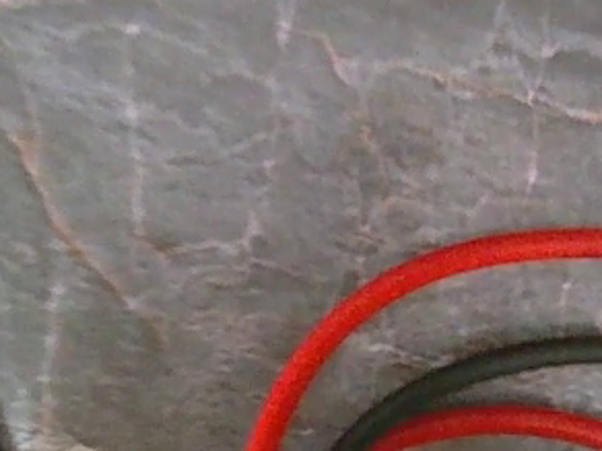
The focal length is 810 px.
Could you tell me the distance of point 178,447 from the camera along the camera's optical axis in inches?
3.58

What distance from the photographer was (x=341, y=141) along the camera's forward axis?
0.298 feet

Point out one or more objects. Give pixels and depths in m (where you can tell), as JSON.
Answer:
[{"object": "cables", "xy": [520, 248]}, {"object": "desk", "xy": [233, 27], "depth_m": 0.090}]

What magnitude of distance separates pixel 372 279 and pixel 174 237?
0.023 metres

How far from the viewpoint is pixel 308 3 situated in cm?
9.0

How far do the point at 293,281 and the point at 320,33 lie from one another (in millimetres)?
27

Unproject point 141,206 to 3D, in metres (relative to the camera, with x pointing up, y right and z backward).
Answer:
(0.002, -0.018, -0.091)

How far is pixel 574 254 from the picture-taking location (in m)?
0.089

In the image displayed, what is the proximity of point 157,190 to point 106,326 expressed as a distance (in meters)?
0.017

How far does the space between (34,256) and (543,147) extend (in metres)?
0.058

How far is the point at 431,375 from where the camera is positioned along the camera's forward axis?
0.088 m

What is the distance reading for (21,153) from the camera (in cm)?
9.0

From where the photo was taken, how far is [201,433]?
9.1 centimetres

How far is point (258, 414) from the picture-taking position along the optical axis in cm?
9.1

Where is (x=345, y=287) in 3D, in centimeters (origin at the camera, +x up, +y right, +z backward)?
(-0.7, 0.5, -9.1)
